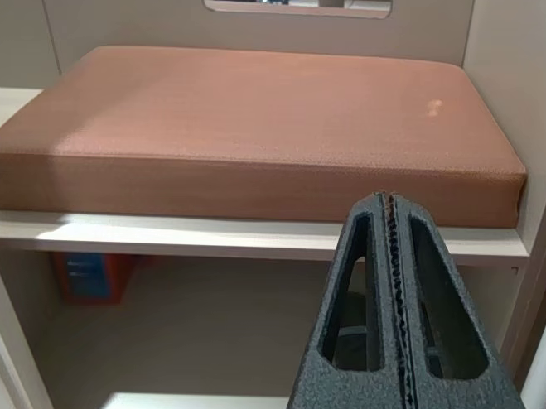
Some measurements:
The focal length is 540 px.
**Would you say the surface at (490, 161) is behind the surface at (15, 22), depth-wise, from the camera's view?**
no

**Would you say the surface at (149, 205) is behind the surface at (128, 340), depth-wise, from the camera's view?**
no

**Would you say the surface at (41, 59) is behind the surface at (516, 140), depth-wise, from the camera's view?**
yes

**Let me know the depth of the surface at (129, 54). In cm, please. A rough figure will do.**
101 centimetres or so.

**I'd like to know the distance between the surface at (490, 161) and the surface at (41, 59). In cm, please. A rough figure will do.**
My estimate is 87 centimetres.

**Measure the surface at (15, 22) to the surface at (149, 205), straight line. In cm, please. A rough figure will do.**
Looks like 58 centimetres.

